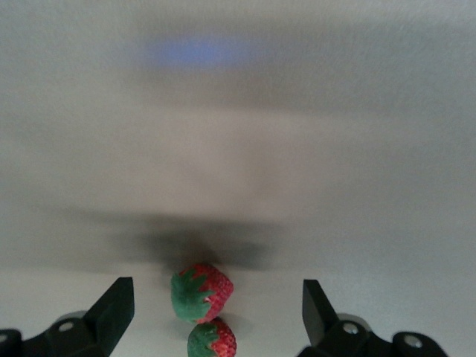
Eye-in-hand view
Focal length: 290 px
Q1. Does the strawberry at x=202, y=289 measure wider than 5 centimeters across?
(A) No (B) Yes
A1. A

